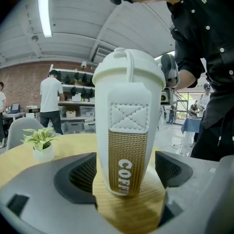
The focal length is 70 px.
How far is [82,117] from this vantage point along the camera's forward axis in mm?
1894

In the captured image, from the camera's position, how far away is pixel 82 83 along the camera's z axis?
1.83m

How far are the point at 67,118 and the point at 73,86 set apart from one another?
33.25 inches

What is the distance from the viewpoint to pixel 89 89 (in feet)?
6.21

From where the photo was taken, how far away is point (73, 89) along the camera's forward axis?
5.426 feet

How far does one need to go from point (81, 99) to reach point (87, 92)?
0.833 feet

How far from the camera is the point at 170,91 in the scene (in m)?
0.15

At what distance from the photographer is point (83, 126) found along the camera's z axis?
196.3cm

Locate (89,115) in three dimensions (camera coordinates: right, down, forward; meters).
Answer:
(-0.824, -0.048, 2.040)

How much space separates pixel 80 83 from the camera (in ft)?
5.90

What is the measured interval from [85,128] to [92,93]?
1.05m

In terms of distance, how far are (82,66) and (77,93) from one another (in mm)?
889

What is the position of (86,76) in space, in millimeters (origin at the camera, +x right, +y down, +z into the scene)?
(-909, -1158, 1787)

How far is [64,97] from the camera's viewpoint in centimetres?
191.2

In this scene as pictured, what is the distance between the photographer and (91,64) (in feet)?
7.51

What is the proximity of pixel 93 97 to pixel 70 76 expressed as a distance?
0.92 metres

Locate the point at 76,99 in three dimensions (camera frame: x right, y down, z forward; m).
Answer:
(-1.087, -0.459, 1.721)
